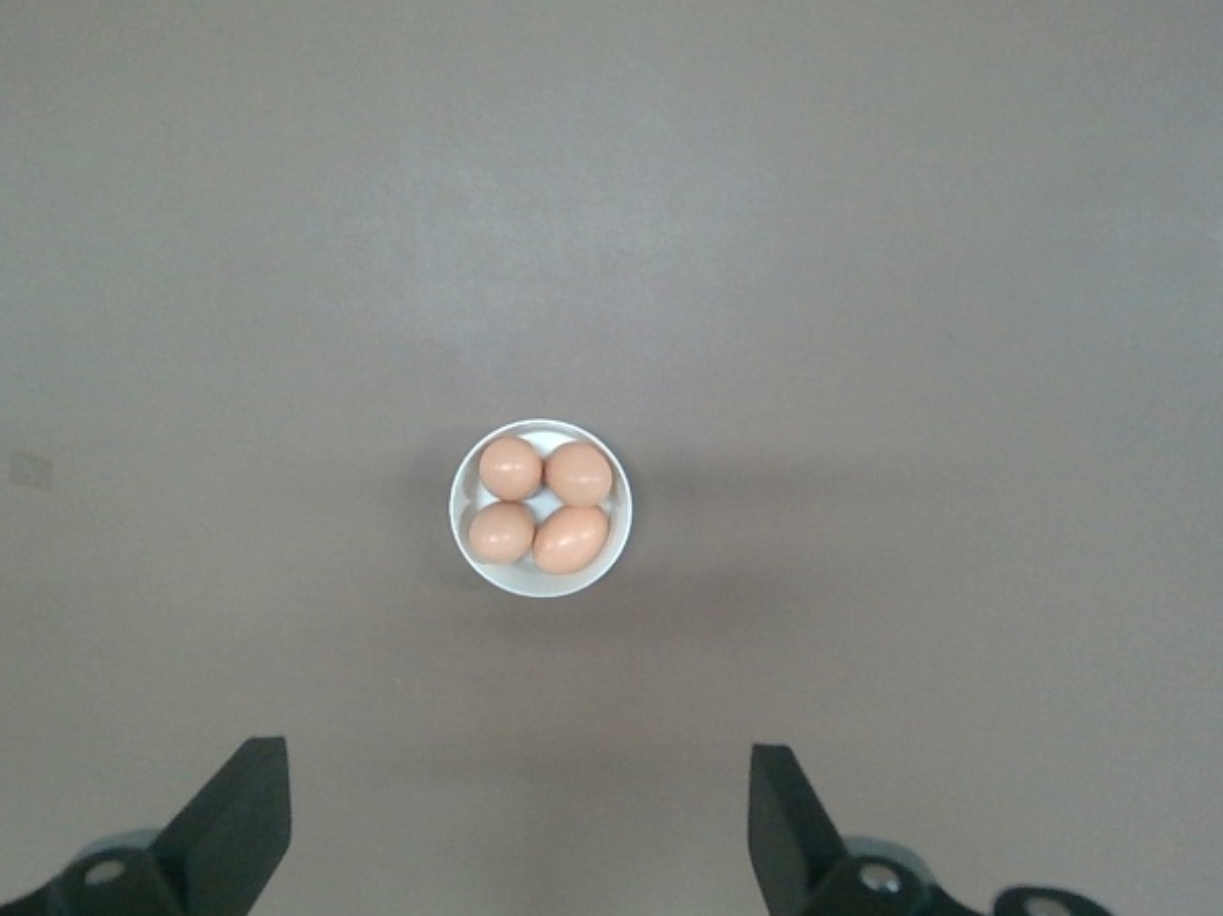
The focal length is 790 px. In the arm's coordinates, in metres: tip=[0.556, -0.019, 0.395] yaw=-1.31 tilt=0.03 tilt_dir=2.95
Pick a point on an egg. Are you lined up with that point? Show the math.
Egg: pixel (569, 539)
Going straight down, the gripper lands at: (562, 493)
Error right in the picture ≈ 0.004 m
Error up in the picture ≈ -0.028 m
Picture right, in the arm's axes = (cos(yaw), sin(yaw)) = (cos(-1.31), sin(-1.31)) = (0.258, -0.966)
Picture up, in the arm's axes = (-sin(yaw), cos(yaw)) = (0.966, 0.258)
Move = error right × picture right + error up × picture up = 0.004 × (0.258, -0.966) + (-0.028) × (0.966, 0.258) = (-0.026, -0.011) m
Target = tip + move = (0.556, -0.019) + (-0.026, -0.011) = (0.530, -0.030) m
Distance to move = √((-0.026)² + (-0.011)²) = 0.028 m
Lined up (within 0.02 m)? 0.028 ≥ 0.02, so no
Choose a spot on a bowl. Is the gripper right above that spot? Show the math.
Bowl: pixel (547, 433)
Going straight down, the gripper lands at: (562, 493)
Error right in the picture ≈ -0.010 m
Error up in the picture ≈ 0.035 m
Picture right, in the arm's axes = (cos(yaw), sin(yaw)) = (cos(-1.31), sin(-1.31)) = (0.258, -0.966)
Picture up, in the arm's axes = (-sin(yaw), cos(yaw)) = (0.966, 0.258)
Move = error right × picture right + error up × picture up = -0.010 × (0.258, -0.966) + 0.035 × (0.966, 0.258) = (0.031, 0.019) m
Target = tip + move = (0.556, -0.019) + (0.031, 0.019) = (0.587, 0.000) m
Distance to move = √(0.031² + 0.019²) = 0.036 m
Lined up (within 0.02 m)? 0.036 ≥ 0.02, so no
